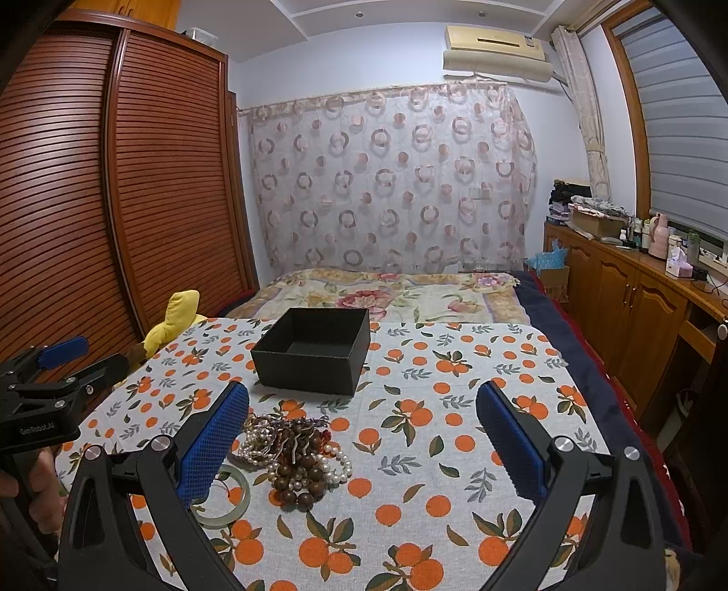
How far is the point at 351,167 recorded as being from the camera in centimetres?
200.3

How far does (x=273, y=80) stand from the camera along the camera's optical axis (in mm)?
1757

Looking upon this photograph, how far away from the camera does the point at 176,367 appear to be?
1.297 ft

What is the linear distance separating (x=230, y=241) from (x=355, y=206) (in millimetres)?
1125

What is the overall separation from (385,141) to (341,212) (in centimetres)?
67.7

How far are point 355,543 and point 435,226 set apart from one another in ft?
7.110

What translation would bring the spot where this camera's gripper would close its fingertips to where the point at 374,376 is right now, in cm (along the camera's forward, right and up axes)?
(22.8, 1.4, -5.4)

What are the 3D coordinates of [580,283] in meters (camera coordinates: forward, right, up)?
(1.392, 1.396, 0.147)

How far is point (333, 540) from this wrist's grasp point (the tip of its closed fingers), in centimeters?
15.3

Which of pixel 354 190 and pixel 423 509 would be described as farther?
pixel 354 190

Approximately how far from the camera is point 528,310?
1.038 meters

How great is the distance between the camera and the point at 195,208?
102.8 cm

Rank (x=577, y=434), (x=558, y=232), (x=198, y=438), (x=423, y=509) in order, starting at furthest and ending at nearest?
(x=558, y=232), (x=577, y=434), (x=423, y=509), (x=198, y=438)

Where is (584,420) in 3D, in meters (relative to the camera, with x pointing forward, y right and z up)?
(0.224, 0.253, -0.129)

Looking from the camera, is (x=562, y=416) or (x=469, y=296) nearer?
(x=562, y=416)

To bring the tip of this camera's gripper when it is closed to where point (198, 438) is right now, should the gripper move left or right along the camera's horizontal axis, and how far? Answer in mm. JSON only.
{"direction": "left", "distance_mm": 53}

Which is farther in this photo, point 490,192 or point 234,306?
point 490,192

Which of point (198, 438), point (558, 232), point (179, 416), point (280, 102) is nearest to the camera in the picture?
point (198, 438)

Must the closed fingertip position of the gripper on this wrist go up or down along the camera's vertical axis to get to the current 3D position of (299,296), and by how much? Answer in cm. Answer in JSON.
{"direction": "up", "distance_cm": 8.9}

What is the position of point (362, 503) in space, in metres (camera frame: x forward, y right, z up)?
(0.195, 0.001, -0.166)

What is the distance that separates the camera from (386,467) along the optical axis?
0.229 m

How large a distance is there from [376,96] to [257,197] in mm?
1322

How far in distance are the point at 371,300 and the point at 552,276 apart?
125.1 centimetres

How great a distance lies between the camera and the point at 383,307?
122.2 cm

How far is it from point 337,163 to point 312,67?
95.4cm

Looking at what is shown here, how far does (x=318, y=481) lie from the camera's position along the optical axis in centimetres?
20.7

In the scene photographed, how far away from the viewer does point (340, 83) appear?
5.644 ft
